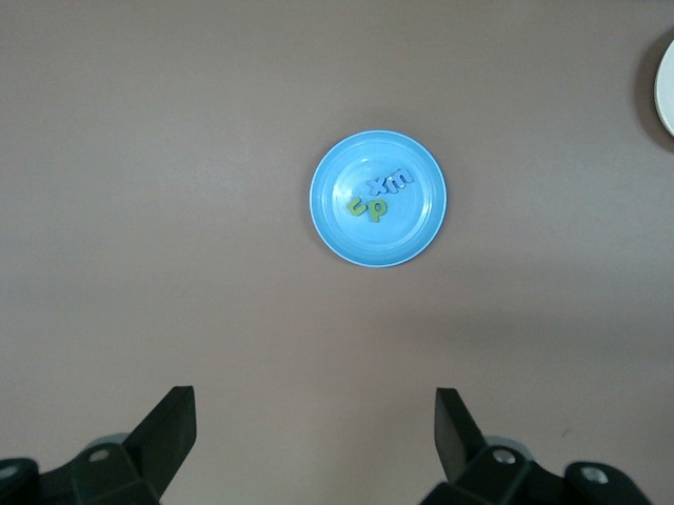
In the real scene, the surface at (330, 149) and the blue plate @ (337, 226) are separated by 117 millimetres, point to point.
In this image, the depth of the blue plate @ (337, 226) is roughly 620 millimetres.
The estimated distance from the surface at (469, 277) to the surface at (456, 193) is 130 millimetres.
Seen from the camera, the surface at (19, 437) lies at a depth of 688 millimetres.
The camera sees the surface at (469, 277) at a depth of 627 millimetres.
